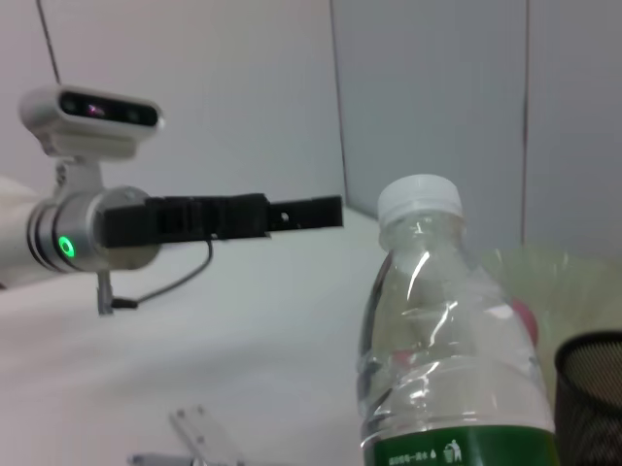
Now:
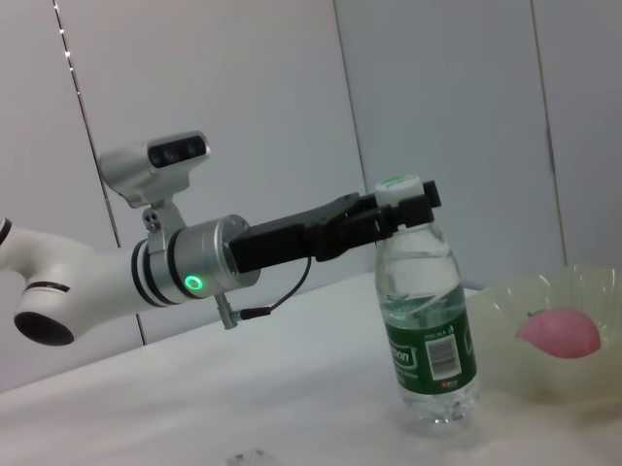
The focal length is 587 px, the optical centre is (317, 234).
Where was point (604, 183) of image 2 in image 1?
[570, 168]
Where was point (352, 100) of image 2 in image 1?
[334, 28]
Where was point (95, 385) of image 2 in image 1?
[48, 307]
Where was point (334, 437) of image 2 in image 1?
[272, 399]
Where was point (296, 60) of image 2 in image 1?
out of view
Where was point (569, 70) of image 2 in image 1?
[554, 46]
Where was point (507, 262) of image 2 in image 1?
[467, 225]
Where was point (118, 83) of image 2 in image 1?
out of view
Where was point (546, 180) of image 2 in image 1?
[515, 153]
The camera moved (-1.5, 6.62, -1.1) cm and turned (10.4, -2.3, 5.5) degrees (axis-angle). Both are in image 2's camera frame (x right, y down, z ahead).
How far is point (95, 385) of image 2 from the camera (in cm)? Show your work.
Same point in image 1: (48, 307)
Lens distortion: small
Without the rotation = (48, 307) rotated by (-10.4, 2.3, -5.5) degrees = (79, 442)
Disparity in y = 442 − 385 = 57 px
Pixels from centre = 442 − 234 = 208 px
Depth = (focal length × move down − pixels from centre × move ahead) / disparity = (587 × 6.62 − 208 × (-1.1)) / 57 = (3885.94 − (-228.8)) / 57 = 4114.74 / 57 = 72.2 cm
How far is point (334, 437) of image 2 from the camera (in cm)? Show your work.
Same point in image 1: (272, 399)
Lens distortion: small
Without the rotation = (272, 399) rotated by (-10.4, 2.3, -5.5) degrees = (316, 524)
Disparity in y = 524 − 437 = 87 px
Pixels from centre = 524 − 234 = 290 px
Depth = (focal length × move down − pixels from centre × move ahead) / disparity = (587 × 6.62 − 290 × (-1.1)) / 87 = (3885.94 − (-319)) / 87 = 4204.94 / 87 = 48.3 cm
